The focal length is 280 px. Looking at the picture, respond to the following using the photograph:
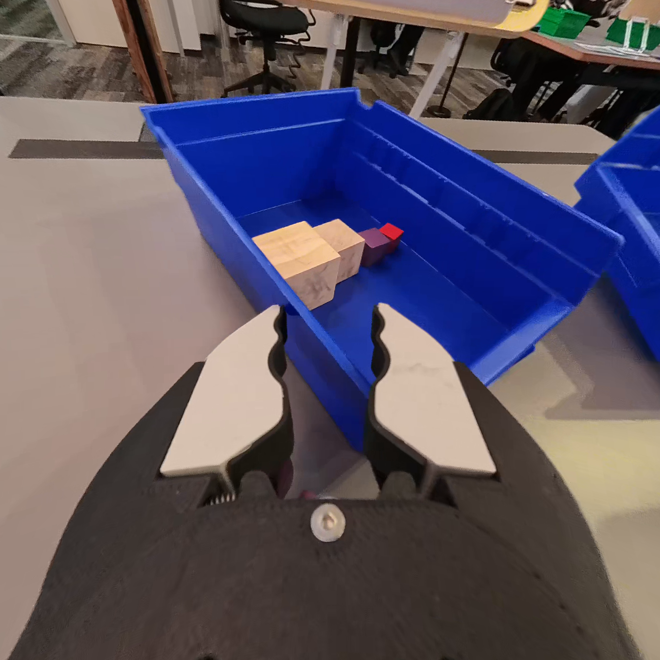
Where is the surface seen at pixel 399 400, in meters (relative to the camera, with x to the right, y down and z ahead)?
(0.019, 0.020, 0.077)

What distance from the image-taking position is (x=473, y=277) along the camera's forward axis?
0.257 meters

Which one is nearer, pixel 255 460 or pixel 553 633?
pixel 553 633

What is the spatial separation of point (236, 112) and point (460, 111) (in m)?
3.709

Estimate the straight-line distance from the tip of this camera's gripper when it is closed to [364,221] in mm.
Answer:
212

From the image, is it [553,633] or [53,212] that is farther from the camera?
[53,212]

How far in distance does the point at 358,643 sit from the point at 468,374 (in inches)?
2.70

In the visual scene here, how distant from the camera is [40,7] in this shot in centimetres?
289.8

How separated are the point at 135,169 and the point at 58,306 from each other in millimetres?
213

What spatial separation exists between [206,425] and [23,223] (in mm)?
350

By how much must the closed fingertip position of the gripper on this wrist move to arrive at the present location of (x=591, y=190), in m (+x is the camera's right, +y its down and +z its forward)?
(0.267, -0.132, 0.140)

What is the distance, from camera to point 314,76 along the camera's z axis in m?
2.985

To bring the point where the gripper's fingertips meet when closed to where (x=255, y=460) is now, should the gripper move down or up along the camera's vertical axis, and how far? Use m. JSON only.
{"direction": "down", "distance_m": 0.042}

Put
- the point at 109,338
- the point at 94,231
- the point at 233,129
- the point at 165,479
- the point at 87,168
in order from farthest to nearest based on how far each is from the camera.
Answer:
the point at 87,168
the point at 94,231
the point at 233,129
the point at 109,338
the point at 165,479

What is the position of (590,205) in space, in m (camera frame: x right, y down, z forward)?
(0.269, -0.129, 0.287)

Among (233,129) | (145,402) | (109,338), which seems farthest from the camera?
(233,129)

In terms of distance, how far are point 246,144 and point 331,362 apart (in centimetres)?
23.7

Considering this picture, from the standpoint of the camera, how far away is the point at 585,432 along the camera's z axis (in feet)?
0.687

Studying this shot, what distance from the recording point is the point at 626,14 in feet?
5.401

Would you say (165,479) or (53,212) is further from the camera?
(53,212)

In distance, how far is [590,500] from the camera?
18.2 centimetres

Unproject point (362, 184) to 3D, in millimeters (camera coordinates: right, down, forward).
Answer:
(37, -165, 314)

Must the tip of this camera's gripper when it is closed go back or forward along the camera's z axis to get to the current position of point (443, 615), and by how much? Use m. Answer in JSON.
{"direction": "back", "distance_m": 0.103}

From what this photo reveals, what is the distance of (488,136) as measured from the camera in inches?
21.43

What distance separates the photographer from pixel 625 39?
1.674 meters

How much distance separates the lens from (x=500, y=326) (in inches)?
9.96

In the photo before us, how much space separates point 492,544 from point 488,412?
0.034 meters
